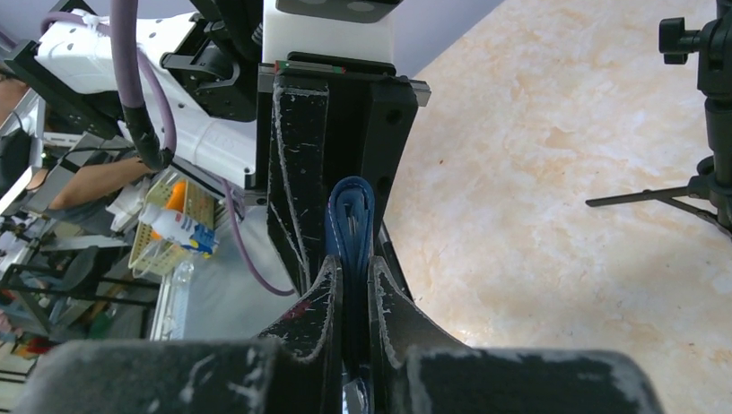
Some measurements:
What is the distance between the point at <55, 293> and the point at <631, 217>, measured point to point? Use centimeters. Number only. 294.3
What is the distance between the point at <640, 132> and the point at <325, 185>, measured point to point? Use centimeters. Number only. 37.3
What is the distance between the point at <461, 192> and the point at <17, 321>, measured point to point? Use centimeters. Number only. 340.3
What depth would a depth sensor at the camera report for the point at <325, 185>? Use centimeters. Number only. 17.7
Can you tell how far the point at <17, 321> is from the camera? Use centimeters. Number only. 265.1
